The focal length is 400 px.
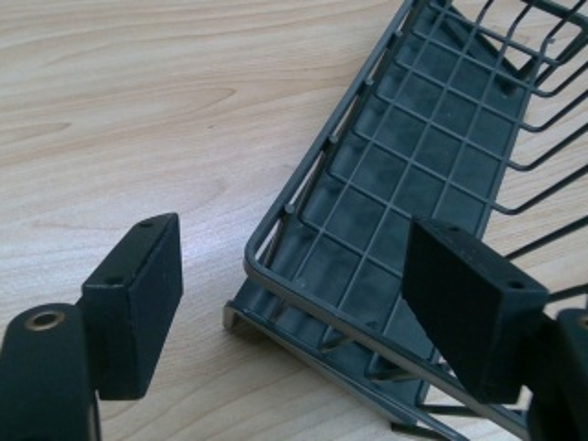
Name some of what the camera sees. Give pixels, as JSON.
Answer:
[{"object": "basket", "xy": [379, 267]}]

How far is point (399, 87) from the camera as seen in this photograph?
259mm

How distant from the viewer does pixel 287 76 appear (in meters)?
0.260

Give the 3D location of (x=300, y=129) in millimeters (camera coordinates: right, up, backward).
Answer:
(3, 55, -245)

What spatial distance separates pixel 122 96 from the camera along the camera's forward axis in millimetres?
229

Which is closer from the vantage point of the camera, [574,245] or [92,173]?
[92,173]

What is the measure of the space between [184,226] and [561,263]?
0.215 metres

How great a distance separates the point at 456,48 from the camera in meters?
0.285

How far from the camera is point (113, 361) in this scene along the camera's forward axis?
0.070m

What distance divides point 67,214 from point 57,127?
55 millimetres

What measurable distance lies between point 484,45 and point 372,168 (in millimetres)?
139

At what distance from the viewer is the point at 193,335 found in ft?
0.610

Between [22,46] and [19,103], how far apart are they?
44 millimetres

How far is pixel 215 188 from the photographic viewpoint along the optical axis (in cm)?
21.8

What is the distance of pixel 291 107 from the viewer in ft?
0.822

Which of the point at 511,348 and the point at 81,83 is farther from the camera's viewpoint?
the point at 81,83

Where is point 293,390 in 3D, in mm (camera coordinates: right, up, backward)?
(-1, -79, -186)

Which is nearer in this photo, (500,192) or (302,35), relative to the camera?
(500,192)
